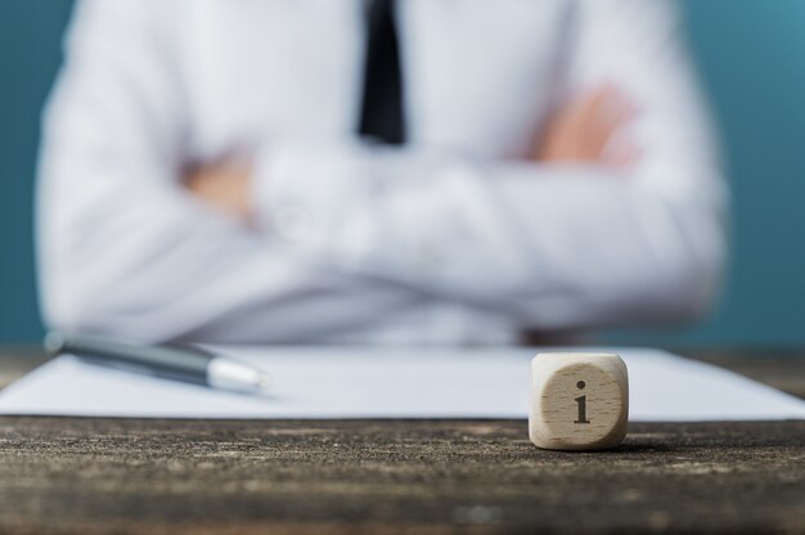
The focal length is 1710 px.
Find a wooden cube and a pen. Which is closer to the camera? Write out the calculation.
Wooden cube: at (578, 400), depth ≈ 53.0 cm
Pen: at (166, 363), depth ≈ 64.8 cm
Comparison: 53.0 < 64.8
Closer to the camera: wooden cube
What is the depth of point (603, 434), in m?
0.525
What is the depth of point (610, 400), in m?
0.529
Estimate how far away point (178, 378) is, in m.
0.649
